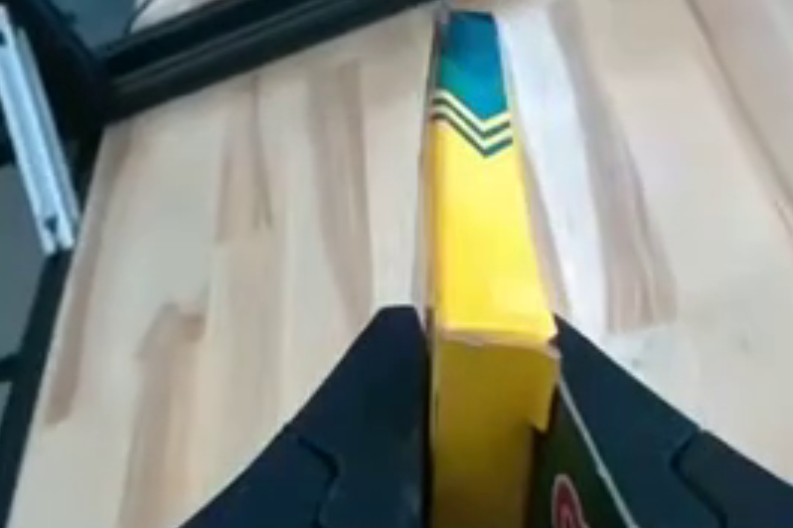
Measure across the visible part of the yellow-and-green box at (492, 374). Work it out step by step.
Actual size ≈ 1.1 cm
Edges: (431, 374), (559, 375)
Size in the image = √((559 − 431)² + (375 − 374)²) = 128 px
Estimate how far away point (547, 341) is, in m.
0.084
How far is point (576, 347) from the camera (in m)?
0.093
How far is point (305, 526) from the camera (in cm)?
6.2
